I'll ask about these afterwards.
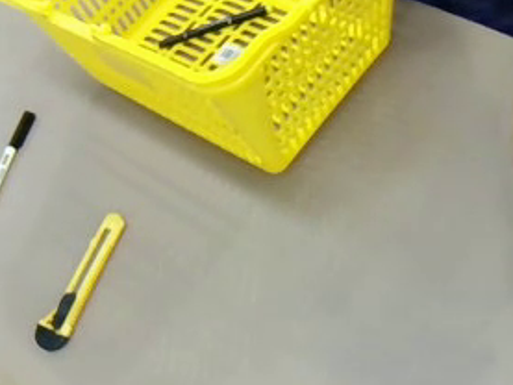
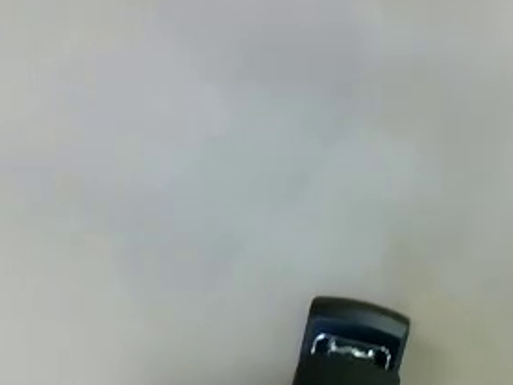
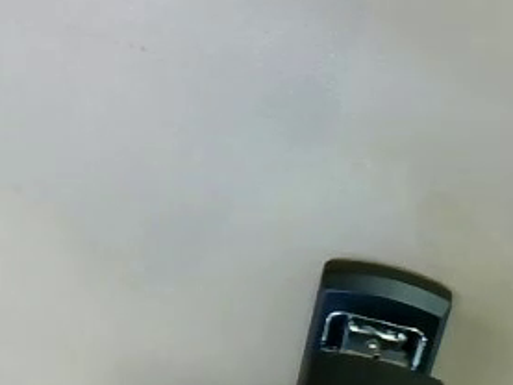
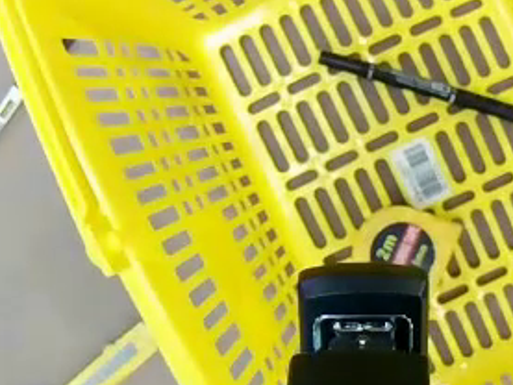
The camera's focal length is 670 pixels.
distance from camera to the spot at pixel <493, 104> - 386 mm
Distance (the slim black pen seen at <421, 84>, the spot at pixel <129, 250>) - 219 mm
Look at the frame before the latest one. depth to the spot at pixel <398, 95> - 154 mm
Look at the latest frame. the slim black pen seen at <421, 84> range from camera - 390 mm
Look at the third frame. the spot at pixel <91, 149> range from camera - 177 mm
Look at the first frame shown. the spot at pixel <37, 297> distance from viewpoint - 640 mm
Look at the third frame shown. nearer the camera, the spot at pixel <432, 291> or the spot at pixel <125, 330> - The spot at pixel <432, 291>
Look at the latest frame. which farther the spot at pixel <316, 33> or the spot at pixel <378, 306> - The spot at pixel <316, 33>
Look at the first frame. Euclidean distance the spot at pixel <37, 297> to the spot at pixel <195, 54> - 304 mm
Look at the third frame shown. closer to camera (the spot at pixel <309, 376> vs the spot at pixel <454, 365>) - The spot at pixel <309, 376>
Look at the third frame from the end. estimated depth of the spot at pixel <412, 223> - 209 mm
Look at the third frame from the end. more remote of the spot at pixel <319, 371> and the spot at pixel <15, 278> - The spot at pixel <15, 278>
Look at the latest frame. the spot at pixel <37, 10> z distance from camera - 261 mm
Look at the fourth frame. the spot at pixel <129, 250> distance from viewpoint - 251 mm
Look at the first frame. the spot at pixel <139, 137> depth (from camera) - 701 mm
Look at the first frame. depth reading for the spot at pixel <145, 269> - 619 mm
